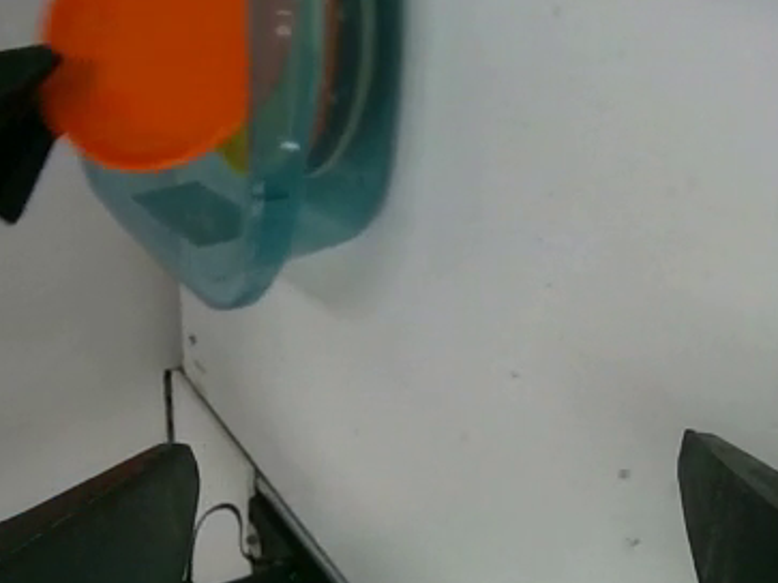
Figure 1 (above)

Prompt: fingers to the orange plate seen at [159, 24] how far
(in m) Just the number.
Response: 0.336

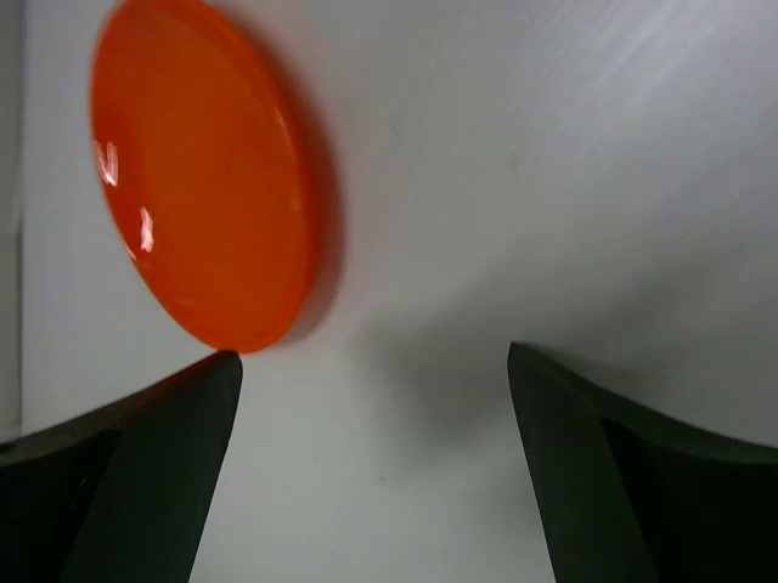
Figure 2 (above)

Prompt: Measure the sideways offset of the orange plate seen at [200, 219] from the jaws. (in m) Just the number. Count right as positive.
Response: -0.084

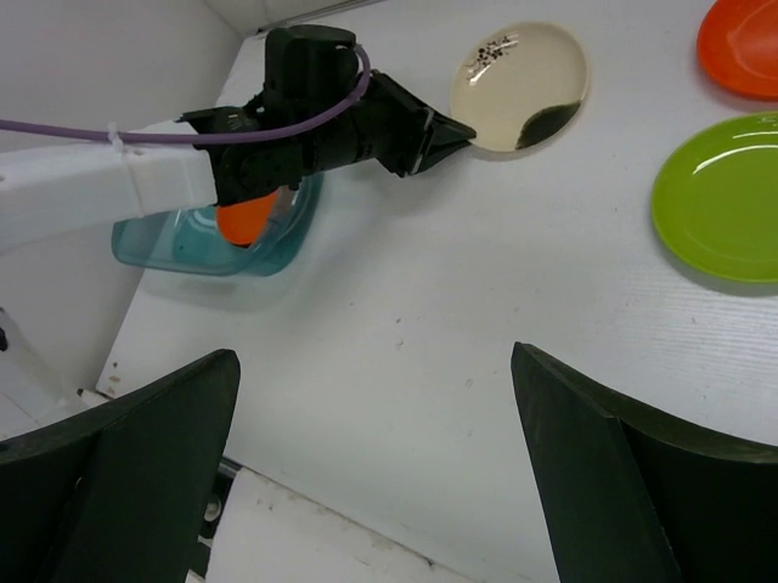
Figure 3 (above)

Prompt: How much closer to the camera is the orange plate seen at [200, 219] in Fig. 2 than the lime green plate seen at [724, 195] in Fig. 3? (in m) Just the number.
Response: 0.167

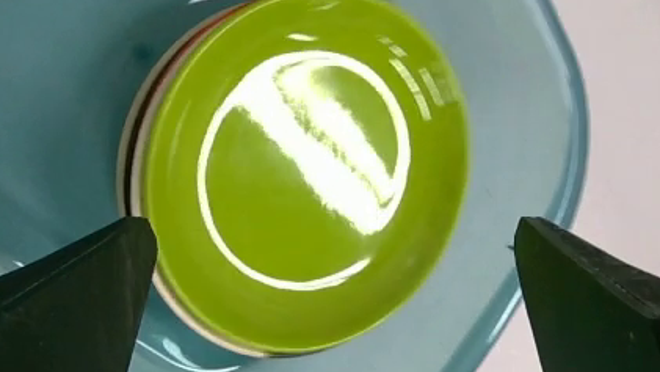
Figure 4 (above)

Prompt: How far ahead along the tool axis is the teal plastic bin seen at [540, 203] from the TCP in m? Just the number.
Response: 0.155

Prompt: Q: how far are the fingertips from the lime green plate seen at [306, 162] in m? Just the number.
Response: 0.103

